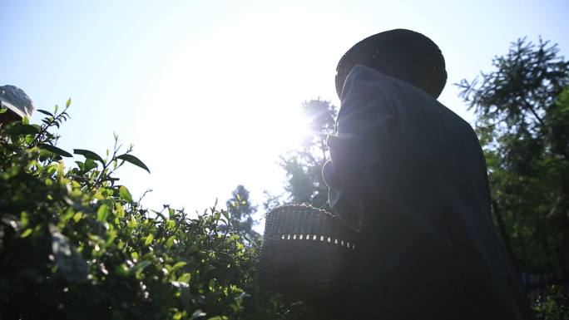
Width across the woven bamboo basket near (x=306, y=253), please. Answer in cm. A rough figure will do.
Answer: About 28 centimetres across.
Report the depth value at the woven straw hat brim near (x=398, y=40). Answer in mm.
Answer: The depth is 1357 millimetres.
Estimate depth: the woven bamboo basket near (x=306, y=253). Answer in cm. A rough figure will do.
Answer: The depth is 98 centimetres.
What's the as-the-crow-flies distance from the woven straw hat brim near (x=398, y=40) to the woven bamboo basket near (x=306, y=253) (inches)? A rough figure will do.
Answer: 33 inches or so.
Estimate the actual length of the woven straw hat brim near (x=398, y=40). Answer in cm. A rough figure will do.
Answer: 36 centimetres end to end.
